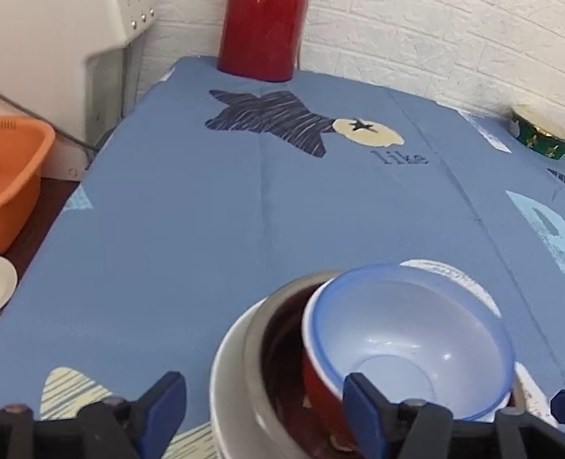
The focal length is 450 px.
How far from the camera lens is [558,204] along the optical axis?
1.910 feet

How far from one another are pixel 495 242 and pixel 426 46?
1.739 ft

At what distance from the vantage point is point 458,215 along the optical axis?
0.47 meters

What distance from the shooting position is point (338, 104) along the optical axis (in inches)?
27.49

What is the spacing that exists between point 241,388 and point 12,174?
647 mm

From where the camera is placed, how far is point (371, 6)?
764 millimetres

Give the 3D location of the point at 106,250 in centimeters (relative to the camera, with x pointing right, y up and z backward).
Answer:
(-13.3, -1.4, -31.9)

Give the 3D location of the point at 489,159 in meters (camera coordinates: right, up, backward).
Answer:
(0.328, 0.117, -0.652)

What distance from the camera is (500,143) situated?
745mm

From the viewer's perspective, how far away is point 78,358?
0.24 metres

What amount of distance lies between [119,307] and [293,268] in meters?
0.14

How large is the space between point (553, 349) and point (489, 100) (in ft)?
2.30

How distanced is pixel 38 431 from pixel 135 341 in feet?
0.61

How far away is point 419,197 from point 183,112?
31.0 cm

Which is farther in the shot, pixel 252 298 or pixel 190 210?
pixel 190 210

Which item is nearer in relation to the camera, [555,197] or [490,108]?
[555,197]

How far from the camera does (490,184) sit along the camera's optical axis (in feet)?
1.86

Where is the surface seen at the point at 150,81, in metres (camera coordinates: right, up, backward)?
(-0.262, 0.302, -0.837)

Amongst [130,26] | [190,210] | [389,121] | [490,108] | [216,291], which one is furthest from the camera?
[490,108]

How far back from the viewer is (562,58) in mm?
796

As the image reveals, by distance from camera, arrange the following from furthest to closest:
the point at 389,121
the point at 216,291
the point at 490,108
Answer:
the point at 490,108 > the point at 389,121 > the point at 216,291

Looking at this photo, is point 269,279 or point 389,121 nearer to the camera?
point 269,279

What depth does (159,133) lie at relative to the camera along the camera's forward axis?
0.49 m
